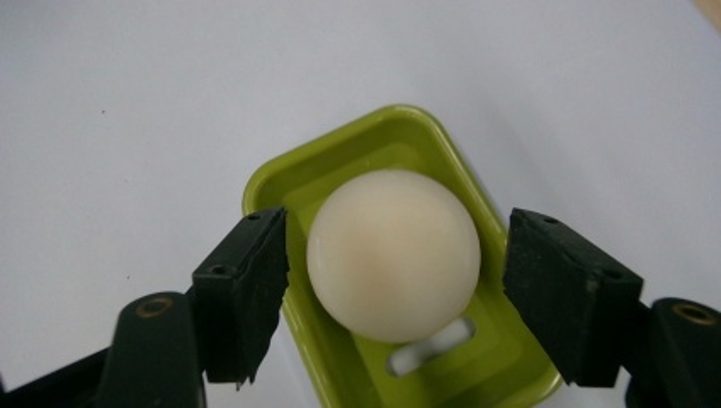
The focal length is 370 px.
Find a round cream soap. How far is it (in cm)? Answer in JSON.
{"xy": [393, 247], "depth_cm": 13.1}
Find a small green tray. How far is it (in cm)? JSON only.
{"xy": [493, 373], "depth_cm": 14.6}
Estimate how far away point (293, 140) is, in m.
0.197
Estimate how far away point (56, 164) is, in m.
0.201
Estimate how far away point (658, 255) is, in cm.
17.2
